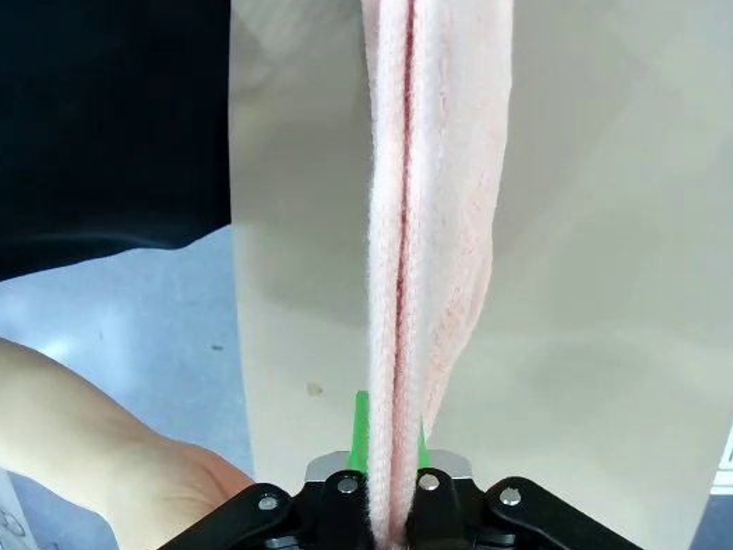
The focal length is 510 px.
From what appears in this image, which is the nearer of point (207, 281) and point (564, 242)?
point (564, 242)

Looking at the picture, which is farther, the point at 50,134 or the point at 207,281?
the point at 207,281

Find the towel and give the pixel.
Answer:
(413, 224)

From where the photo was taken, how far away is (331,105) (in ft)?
1.719

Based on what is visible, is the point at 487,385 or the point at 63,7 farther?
the point at 487,385

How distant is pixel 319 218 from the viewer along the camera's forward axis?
21.89 inches

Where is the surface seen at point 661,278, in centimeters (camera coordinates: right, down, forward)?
(29.4, 0.2, 44.8)

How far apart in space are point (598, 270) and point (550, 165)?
0.115 meters

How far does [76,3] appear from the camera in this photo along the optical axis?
358 mm

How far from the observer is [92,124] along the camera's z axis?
411 mm

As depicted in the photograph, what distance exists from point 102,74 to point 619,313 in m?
0.556

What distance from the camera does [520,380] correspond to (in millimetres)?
519

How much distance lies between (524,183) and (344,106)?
20.4cm

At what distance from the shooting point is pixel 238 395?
1747 mm

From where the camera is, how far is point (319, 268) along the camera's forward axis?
56.8 cm

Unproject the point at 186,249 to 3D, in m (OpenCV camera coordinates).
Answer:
(-0.626, -0.091, 1.687)

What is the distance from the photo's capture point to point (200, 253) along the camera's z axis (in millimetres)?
1671

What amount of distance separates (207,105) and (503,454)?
20.71 inches
